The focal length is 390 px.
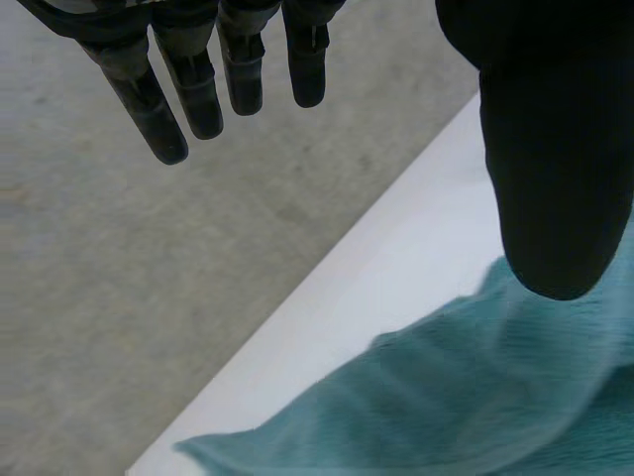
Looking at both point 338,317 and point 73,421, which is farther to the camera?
point 73,421

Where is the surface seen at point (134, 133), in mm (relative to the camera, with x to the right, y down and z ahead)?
(-291, -171, 613)

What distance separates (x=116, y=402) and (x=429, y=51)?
88.4 centimetres

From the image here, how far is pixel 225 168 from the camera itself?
66.8 cm

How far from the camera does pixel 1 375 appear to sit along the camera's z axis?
1.830ft

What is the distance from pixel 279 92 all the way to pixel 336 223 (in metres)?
0.260

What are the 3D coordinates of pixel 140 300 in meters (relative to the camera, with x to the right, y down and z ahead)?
(-0.286, 0.096, 0.622)

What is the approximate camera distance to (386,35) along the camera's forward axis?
777 mm

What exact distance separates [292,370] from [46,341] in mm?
387

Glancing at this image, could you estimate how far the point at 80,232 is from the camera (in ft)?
1.936

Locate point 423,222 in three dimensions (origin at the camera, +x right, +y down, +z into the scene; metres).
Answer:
(0.144, -0.025, 0.530)

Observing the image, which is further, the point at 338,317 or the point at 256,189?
the point at 256,189

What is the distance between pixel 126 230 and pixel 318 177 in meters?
0.342

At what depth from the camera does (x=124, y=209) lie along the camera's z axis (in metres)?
0.611

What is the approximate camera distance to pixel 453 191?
1.763 ft

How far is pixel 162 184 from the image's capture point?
2.073ft

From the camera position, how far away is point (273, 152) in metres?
0.698

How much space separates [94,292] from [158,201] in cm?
17.1

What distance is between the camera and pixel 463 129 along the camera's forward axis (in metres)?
0.732

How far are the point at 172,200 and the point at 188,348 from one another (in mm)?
248
